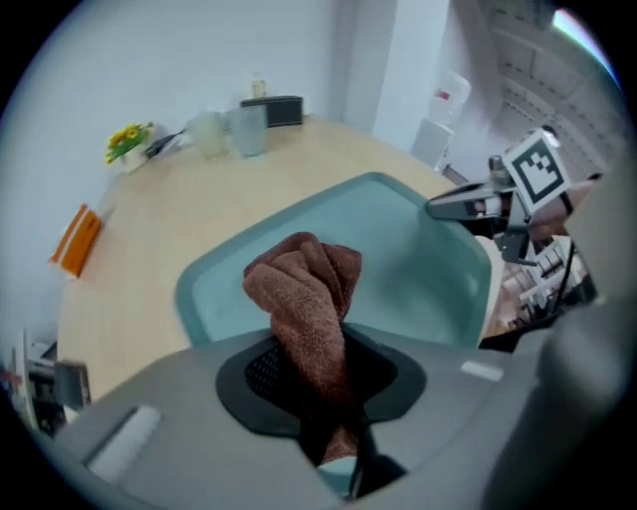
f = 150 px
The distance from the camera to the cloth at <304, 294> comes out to 3.7 in.
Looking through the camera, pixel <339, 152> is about 12.0 in away.
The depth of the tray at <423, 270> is 5.8 in.
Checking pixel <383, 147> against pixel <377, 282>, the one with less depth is pixel <377, 282>.
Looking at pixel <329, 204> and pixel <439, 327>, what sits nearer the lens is pixel <439, 327>.
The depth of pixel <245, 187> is 8.2 in.
